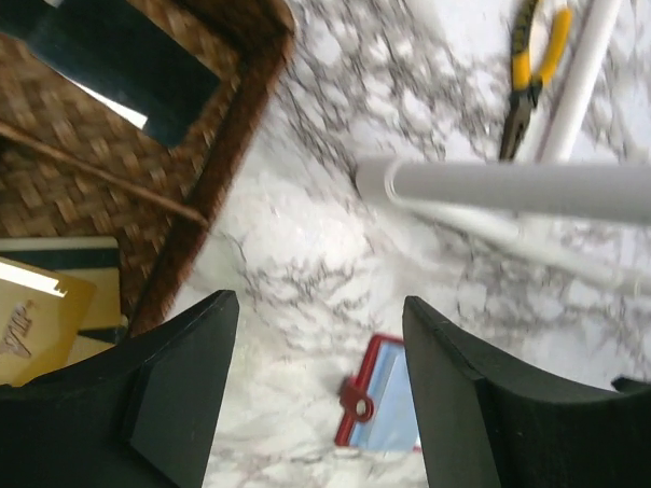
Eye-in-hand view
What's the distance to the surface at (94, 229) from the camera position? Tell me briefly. Its depth is about 9.7 inches.
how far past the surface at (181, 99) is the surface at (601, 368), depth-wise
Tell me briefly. By about 12.0 inches.
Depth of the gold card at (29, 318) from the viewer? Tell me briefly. Looks like 9.2 inches.
